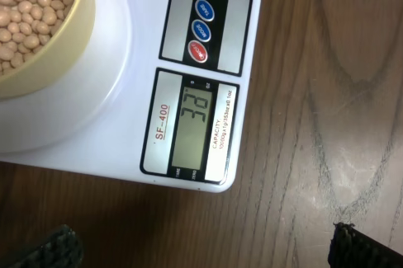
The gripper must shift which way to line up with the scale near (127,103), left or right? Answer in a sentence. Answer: The lateral correction needed for the scale near (127,103) is to the left.
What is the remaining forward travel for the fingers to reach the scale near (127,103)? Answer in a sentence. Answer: Along the tool axis, the scale near (127,103) sits beyond the tool tip by 9.2cm.
